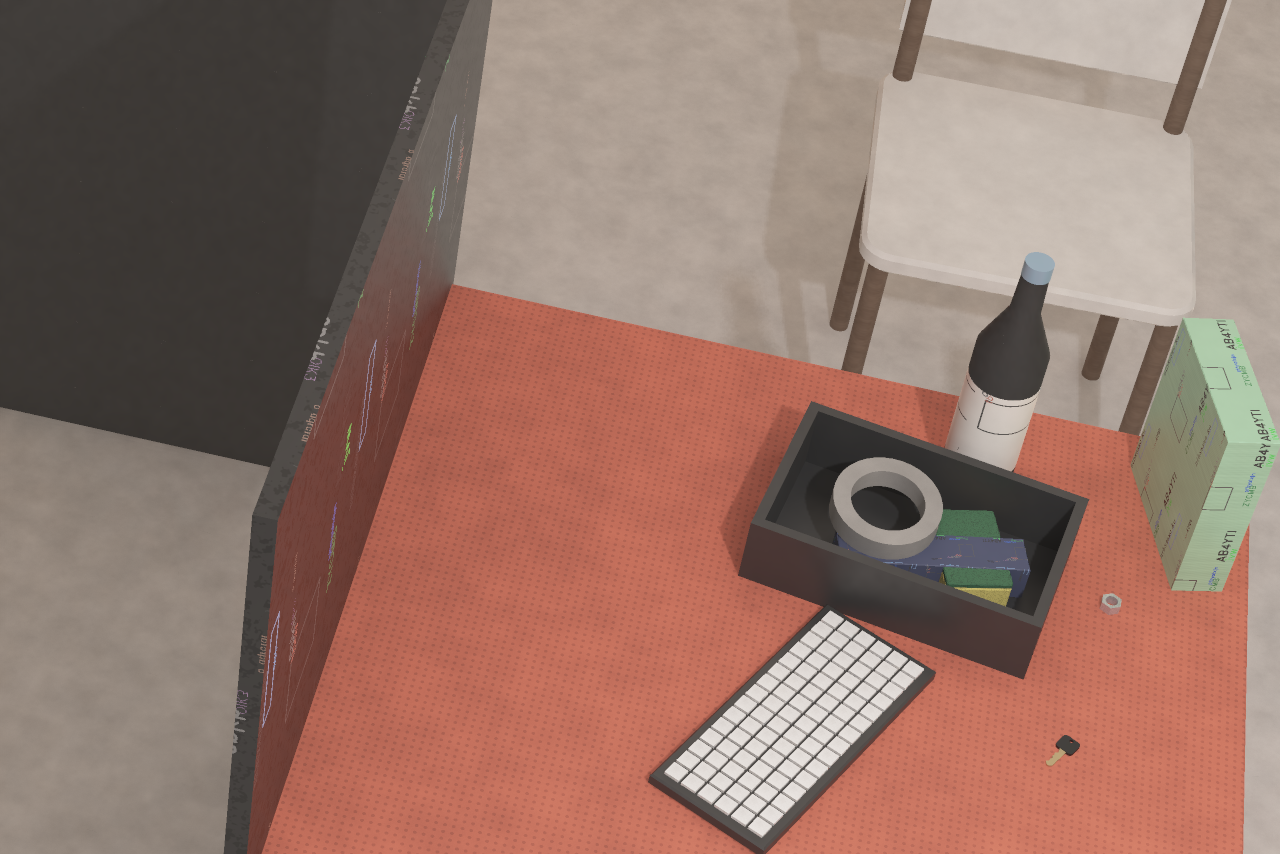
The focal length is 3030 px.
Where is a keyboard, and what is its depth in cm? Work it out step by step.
Pixel: (792, 730)
Endpoints: (746, 683), (840, 774)
Span in the image = sqrt((840 - 746)^2 + (774 - 683)^2) = 131 px
True span ≈ 13.0 cm
Depth = focal length * true span / span in the image = 3030 * 13.0 / 131 = 300.7 cm
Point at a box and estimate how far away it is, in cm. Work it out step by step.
Pixel: (1204, 454)
Endpoints: (1164, 569), (1243, 346)
Span in the image = sqrt((1243 - 1164)^2 + (569 - 346)^2) = 237 px
True span ≈ 24.4 cm
Depth = focal length * true span / span in the image = 3030 * 24.4 / 237 = 311.9 cm
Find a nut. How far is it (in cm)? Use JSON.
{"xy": [1109, 607], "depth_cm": 305.0}
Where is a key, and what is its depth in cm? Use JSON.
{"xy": [1063, 749], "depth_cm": 290.9}
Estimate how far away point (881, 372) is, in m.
4.413
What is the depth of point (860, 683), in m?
2.917
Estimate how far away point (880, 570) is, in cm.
294.8
